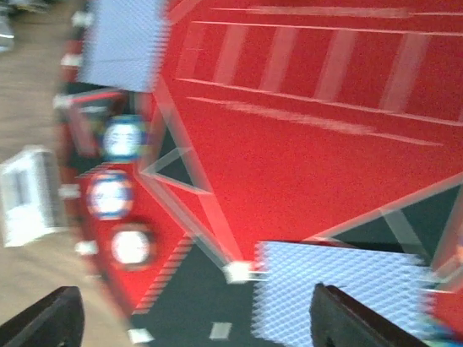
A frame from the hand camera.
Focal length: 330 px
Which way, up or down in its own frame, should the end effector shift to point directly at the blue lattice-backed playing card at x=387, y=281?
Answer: down
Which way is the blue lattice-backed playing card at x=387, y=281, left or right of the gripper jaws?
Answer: right
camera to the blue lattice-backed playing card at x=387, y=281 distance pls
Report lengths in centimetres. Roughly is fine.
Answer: 18
